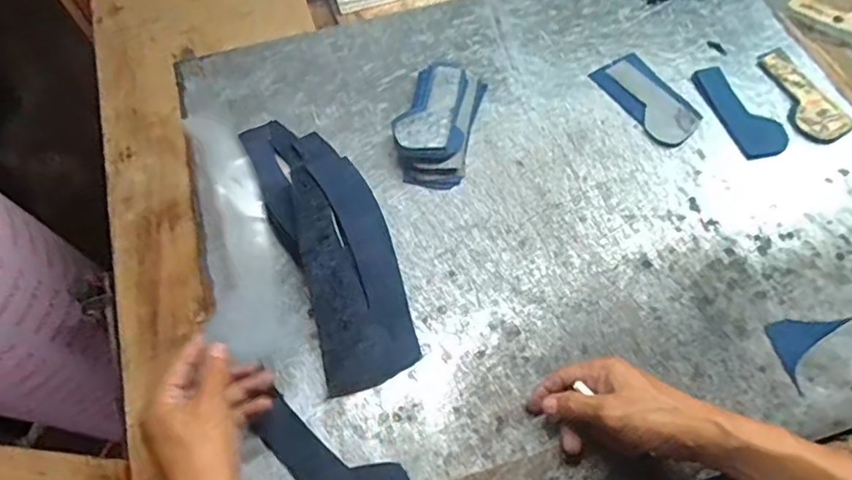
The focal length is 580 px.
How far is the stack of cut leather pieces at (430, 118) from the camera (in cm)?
65.4
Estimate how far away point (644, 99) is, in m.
0.675
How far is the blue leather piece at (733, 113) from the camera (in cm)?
66.7
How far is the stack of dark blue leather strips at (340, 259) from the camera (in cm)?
58.1
